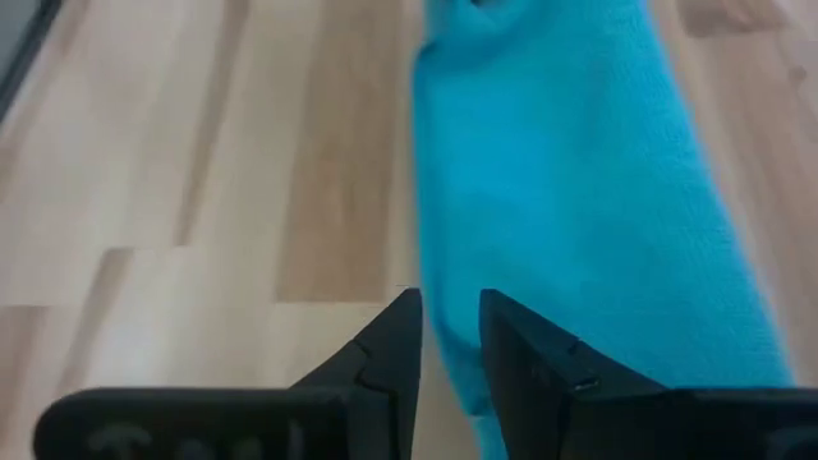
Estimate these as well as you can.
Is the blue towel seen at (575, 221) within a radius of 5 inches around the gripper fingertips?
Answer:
Yes.
